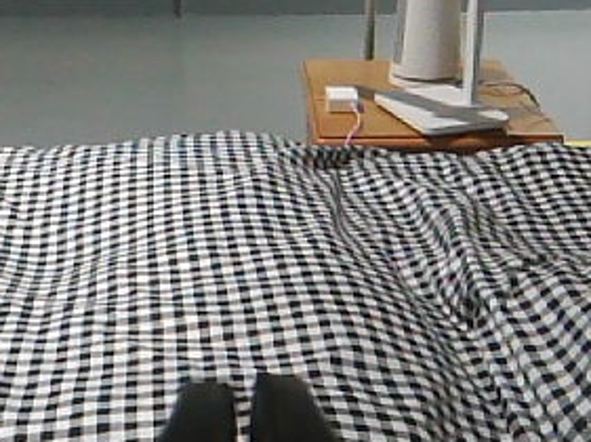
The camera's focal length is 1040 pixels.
For this image, determine the depth of the bed at (70, 274).
It's about 1.077 m away.
Tell me the distance between the camera and point (356, 129).
Around 1.713 m.
At what distance from the camera does point (213, 356) appear?
About 0.883 m from the camera.
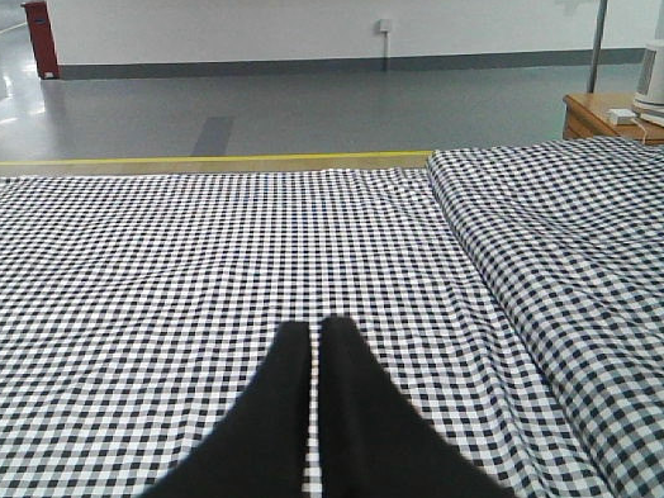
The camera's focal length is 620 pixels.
For this image, determine the depth of point (146, 181).
It's about 1.444 m away.
Tell me the distance between the camera and the grey industrial floor at (242, 118).
Around 3.663 m.
At what distance from the camera does point (71, 333) appear?
About 0.906 m from the camera.
